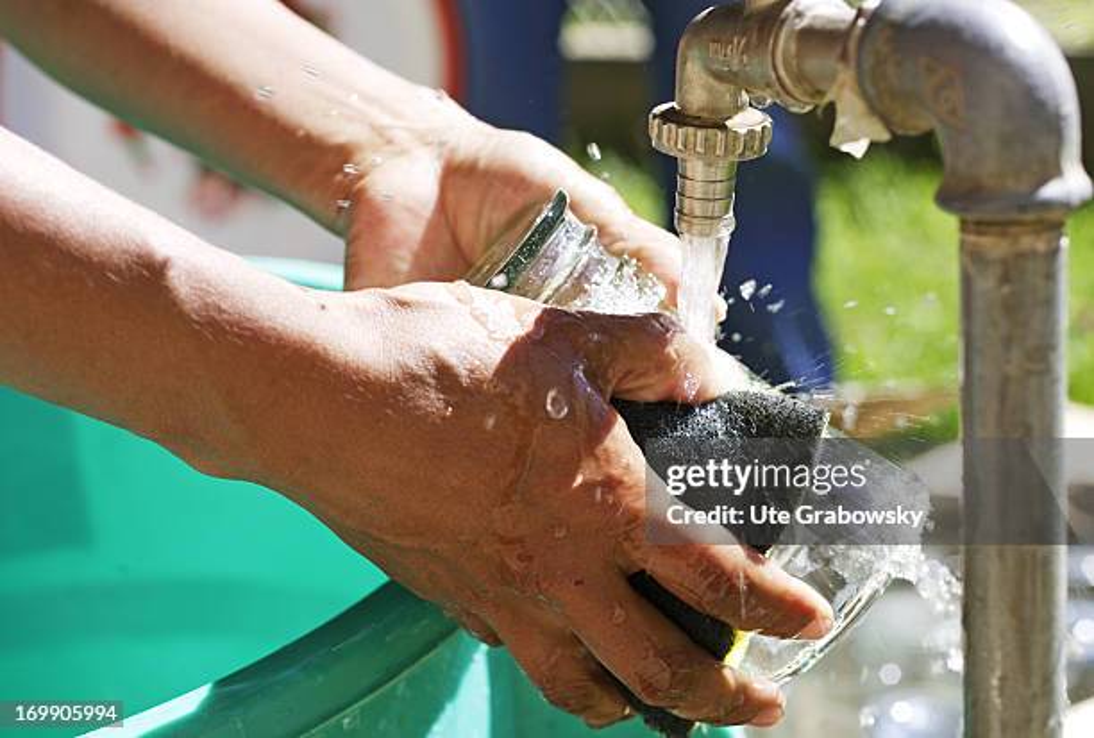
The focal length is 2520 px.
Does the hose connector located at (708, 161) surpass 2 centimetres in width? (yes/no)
Yes.

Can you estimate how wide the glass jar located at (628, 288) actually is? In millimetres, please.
69 millimetres

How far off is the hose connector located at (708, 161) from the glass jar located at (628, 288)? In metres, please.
Around 0.077 metres.

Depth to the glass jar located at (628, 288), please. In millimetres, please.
754 millimetres, roughly.

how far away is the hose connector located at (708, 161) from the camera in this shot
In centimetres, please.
68.7 centimetres from the camera.

